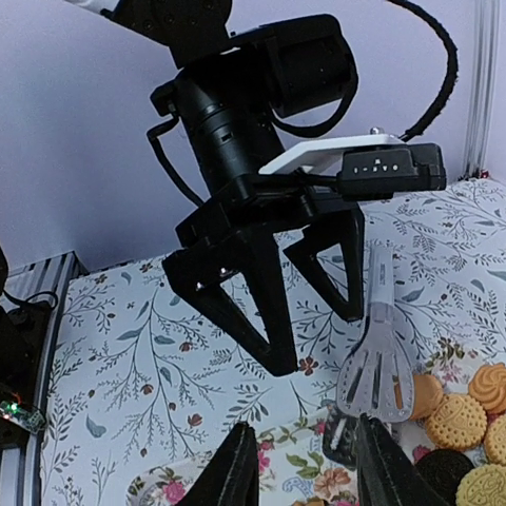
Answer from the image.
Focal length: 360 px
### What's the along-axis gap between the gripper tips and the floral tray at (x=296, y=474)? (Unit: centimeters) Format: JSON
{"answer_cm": 6.5}

